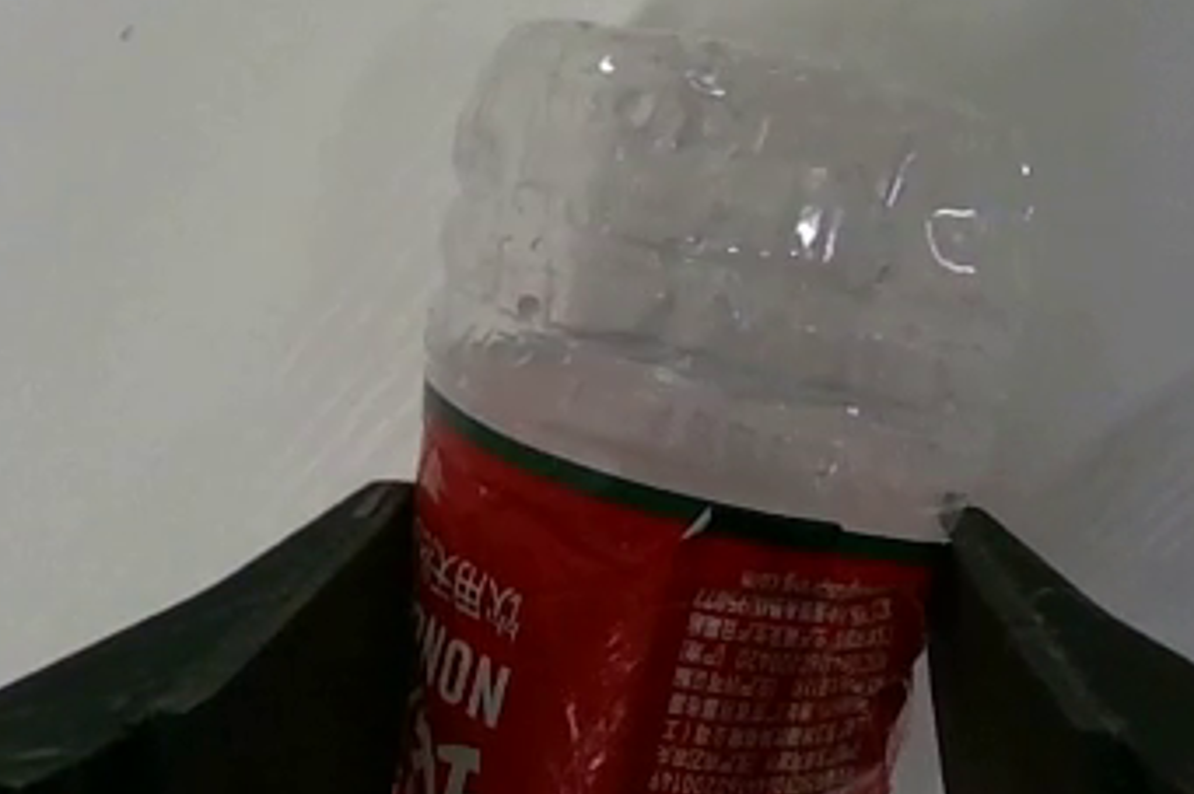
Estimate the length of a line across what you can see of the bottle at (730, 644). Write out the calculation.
Actual span ≈ 4.8 cm
Endpoints: (418, 599), (910, 671)
Span in pixels = √((910 - 418)² + (671 - 599)²) = 497 px
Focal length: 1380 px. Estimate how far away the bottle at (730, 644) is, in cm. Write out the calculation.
Depth = focal length · actual span / span in pixels = 1380 · 4.8 / 497 = 13.3 cm
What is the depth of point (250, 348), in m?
0.195
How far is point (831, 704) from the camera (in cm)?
12.8
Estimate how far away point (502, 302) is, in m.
0.134
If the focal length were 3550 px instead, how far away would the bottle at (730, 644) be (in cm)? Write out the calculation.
Depth = focal length · actual span / span in pixels = 3550 · 4.8 / 497 = 34.3 cm
